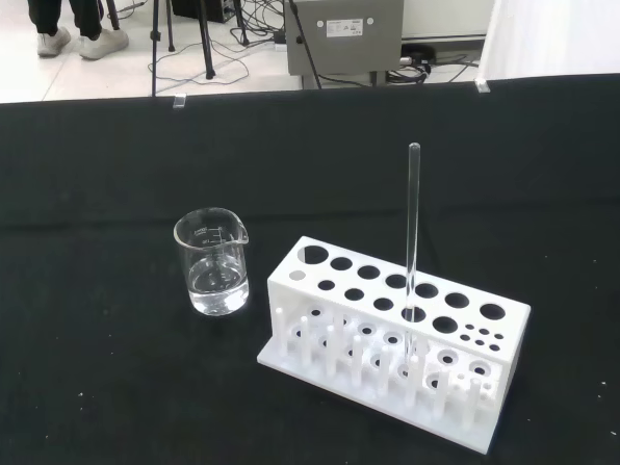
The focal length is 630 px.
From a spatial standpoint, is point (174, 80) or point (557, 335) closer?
point (557, 335)

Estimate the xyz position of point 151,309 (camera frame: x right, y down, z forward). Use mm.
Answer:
(-172, 84, 692)

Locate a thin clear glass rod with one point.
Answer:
(410, 234)

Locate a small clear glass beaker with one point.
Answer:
(211, 263)

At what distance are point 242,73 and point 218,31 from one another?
19.30 inches

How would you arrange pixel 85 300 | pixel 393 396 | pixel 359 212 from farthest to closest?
pixel 359 212, pixel 85 300, pixel 393 396

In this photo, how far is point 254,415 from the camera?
0.584 meters

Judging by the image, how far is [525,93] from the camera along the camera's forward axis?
1035 millimetres

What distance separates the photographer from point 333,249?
0.625 meters

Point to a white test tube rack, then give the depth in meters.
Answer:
[396, 335], 0.586 meters

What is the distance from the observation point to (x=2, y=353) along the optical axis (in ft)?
2.139

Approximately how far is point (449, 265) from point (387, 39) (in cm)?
188.5

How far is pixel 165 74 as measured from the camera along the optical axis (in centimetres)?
282.6

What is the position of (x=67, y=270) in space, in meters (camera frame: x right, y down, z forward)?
(-0.281, 0.045, 0.745)

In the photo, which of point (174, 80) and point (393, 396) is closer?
point (393, 396)

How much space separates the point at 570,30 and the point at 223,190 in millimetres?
913

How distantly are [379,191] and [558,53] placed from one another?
783 mm

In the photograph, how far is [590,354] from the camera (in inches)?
24.57

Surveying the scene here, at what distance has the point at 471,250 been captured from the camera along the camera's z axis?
0.747 m

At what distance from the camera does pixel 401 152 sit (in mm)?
914
